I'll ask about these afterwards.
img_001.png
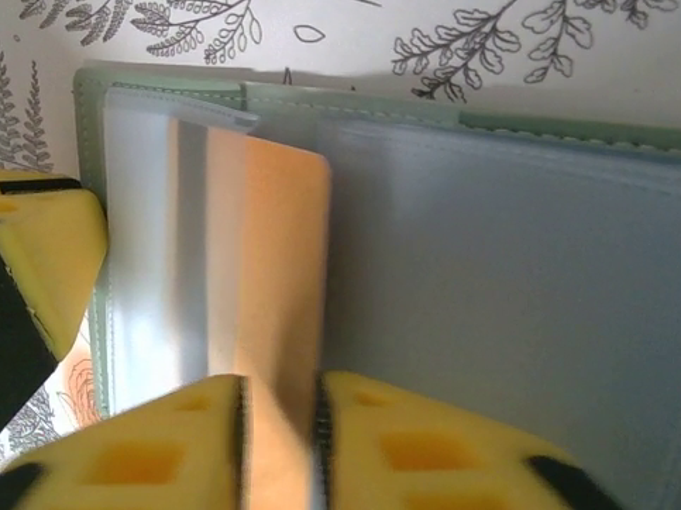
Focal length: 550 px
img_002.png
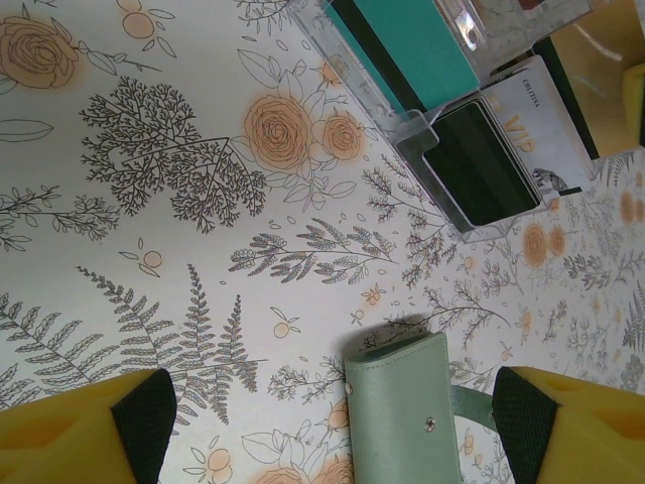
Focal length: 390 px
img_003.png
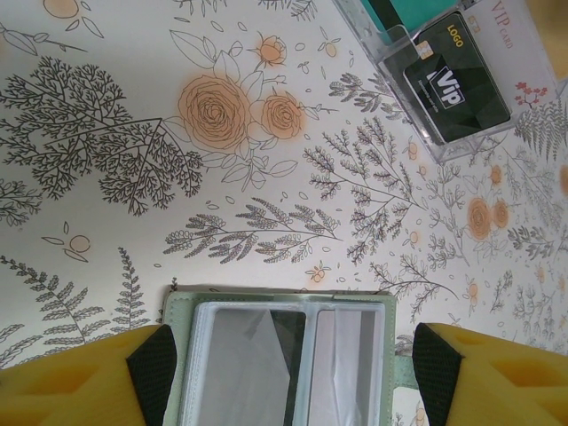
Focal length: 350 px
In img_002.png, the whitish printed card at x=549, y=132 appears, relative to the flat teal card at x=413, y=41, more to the right.
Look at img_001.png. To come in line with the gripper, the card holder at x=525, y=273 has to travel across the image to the left.
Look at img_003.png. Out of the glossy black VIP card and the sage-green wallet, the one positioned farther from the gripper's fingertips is the glossy black VIP card.
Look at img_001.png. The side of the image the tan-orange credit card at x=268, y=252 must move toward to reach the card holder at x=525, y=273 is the right.
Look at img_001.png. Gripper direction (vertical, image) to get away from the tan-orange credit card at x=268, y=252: down.
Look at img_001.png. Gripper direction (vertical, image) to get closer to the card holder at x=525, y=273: up.
